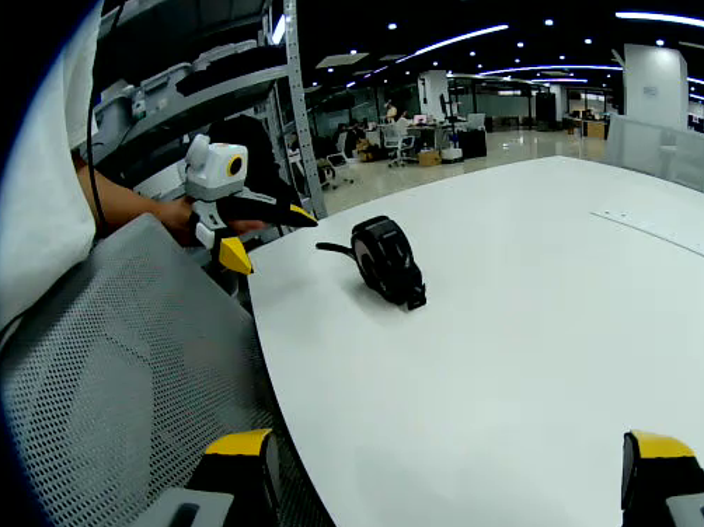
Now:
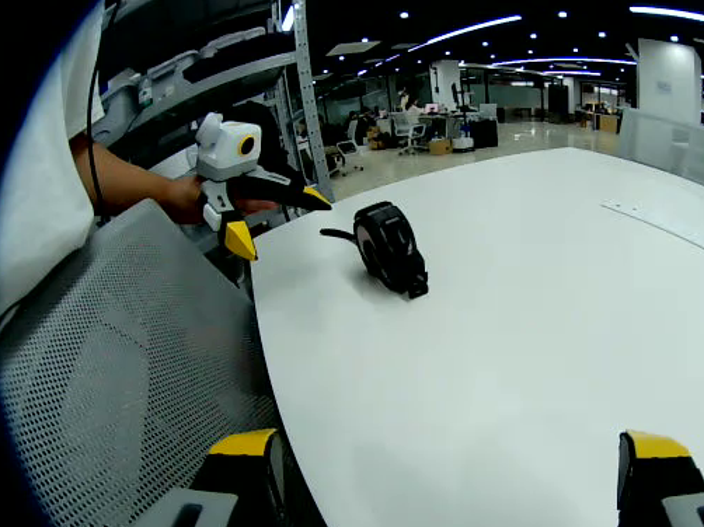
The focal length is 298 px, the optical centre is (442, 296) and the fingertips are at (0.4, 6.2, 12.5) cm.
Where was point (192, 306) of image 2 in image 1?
[192, 320]
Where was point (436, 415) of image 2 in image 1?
[437, 420]
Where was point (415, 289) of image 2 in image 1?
[414, 300]
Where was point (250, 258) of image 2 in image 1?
[246, 272]
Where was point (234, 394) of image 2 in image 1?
[239, 407]
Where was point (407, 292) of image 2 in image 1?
[406, 304]
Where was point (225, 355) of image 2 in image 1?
[227, 368]
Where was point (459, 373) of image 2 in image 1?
[458, 379]
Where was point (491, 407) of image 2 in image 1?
[490, 411]
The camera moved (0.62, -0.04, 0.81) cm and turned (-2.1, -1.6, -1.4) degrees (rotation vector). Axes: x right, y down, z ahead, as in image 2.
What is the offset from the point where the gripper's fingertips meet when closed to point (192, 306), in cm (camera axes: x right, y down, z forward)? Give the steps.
Same point in image 1: (192, 320)
Lens distortion: too large to triangulate
Depth ~ 21.3 cm
Right of the camera ~ -24.2 cm
Down from the camera ~ 1.0 cm
From the fingertips = (right, down, depth) - fingertips = (-24.2, 1.0, 21.3) - (0.4, 6.2, 12.5) = (-24.6, -5.2, 8.8) cm
Would the fingertips close on that exact spot? no
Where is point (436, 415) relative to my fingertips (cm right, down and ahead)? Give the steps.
Same point in image 1: (437, 420)
Lens distortion: small
Without the rotation = (437, 420) rotated by (2.1, 1.6, 1.4) degrees = (442, 407)
Parallax in y = 407 - 415 = -8 px, too small to triangulate
Depth ~ 19.8 cm
Right of the camera ~ -0.4 cm
Down from the camera ~ 8.4 cm
From the fingertips = (right, down, depth) - fingertips = (-0.4, 8.4, 19.8) - (0.4, 6.2, 12.5) = (-0.8, 2.2, 7.3) cm
Would the fingertips close on that exact spot? no
